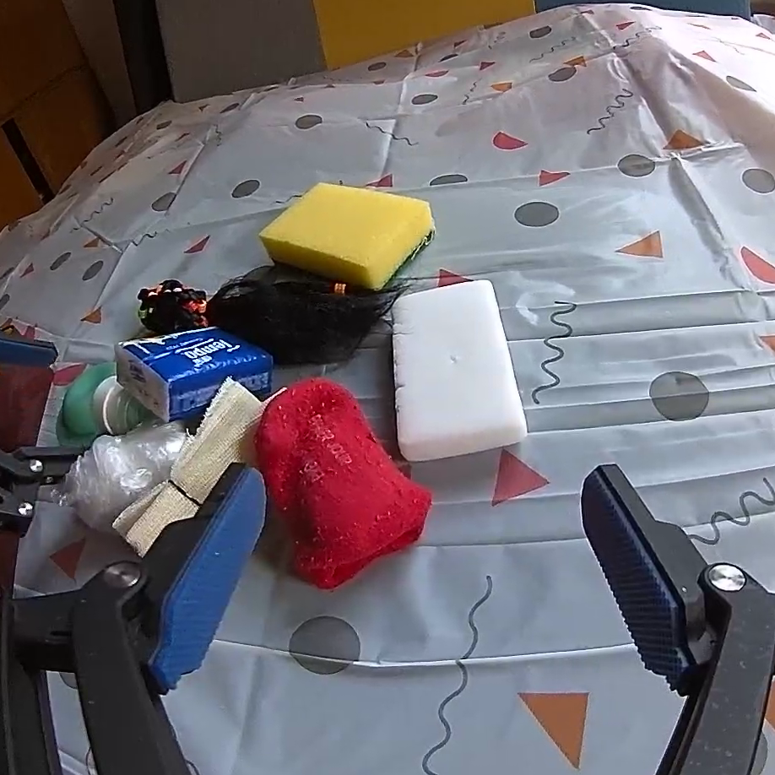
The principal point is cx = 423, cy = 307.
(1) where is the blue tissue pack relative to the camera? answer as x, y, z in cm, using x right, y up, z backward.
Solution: (-11.6, -2.1, -22.4)
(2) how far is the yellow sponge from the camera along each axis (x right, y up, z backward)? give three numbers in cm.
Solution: (-4.6, 6.1, -32.5)
